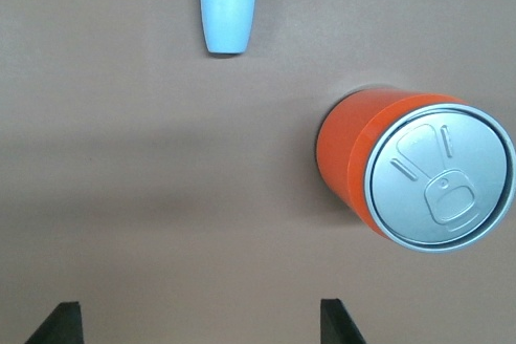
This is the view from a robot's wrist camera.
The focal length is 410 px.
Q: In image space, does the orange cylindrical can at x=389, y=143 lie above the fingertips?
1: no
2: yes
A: 2: yes
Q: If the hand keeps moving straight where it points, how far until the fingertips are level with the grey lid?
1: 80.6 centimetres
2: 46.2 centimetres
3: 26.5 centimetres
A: 3: 26.5 centimetres
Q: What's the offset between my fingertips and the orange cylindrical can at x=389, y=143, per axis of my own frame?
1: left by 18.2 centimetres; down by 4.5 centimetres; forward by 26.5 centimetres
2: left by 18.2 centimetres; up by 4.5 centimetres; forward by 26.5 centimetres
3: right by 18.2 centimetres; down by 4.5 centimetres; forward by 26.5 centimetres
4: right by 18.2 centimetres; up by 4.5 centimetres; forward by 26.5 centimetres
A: 4: right by 18.2 centimetres; up by 4.5 centimetres; forward by 26.5 centimetres
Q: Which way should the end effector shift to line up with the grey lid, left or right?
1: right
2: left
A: 1: right
